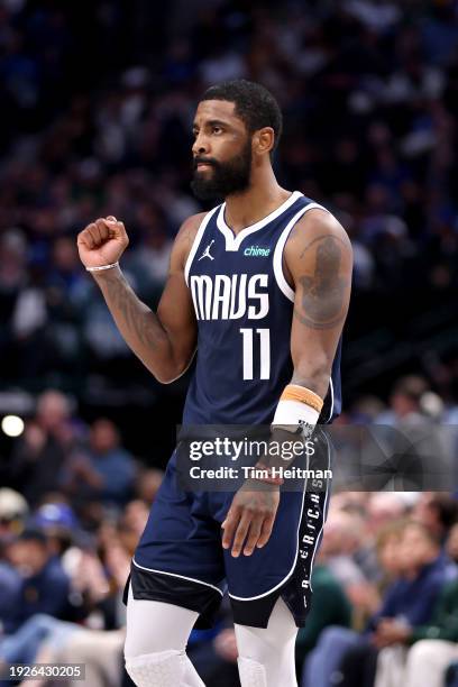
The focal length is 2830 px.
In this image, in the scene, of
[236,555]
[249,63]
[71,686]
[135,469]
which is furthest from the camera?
[249,63]

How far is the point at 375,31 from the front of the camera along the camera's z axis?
31.0 meters

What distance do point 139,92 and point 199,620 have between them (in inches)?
896

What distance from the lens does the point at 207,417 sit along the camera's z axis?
31.5ft

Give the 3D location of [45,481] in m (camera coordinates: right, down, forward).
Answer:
(-1.53, 1.14, 23.50)

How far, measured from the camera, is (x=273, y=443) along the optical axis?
353 inches

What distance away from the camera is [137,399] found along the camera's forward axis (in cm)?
2573

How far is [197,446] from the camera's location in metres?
9.58

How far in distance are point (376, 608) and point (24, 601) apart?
2689 millimetres

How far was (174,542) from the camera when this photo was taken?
9523 mm

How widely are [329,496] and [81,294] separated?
16103 millimetres

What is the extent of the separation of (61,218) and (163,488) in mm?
19094

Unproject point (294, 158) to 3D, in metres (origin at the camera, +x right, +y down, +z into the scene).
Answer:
(0.67, -1.88, 28.72)

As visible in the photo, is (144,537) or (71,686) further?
(71,686)

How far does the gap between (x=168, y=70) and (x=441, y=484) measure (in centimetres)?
2056

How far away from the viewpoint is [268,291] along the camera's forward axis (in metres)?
9.49

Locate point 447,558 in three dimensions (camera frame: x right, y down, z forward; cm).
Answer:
(119, 118, 1545)

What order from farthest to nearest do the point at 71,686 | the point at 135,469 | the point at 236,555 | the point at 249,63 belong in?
the point at 249,63, the point at 135,469, the point at 71,686, the point at 236,555

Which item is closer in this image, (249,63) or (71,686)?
(71,686)

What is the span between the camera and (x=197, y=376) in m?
9.87

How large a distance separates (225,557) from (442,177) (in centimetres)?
1925

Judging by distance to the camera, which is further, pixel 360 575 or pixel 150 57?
pixel 150 57

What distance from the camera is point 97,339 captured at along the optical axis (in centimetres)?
2534
